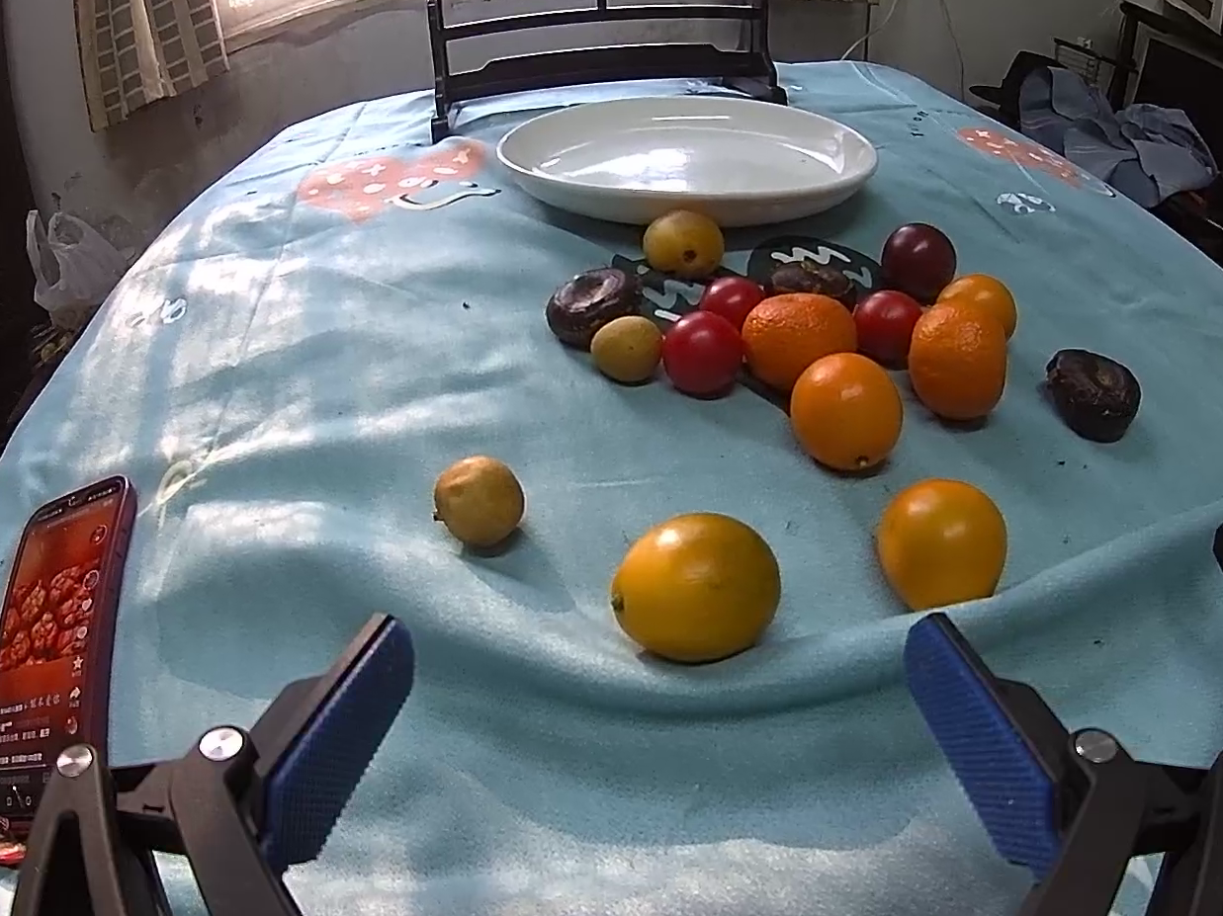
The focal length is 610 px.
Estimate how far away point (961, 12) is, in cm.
105.8
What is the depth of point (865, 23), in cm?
105.4
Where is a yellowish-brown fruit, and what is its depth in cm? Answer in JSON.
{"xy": [478, 497], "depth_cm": 17.0}
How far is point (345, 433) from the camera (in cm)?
21.7
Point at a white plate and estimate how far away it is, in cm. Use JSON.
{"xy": [742, 162], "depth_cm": 40.7}
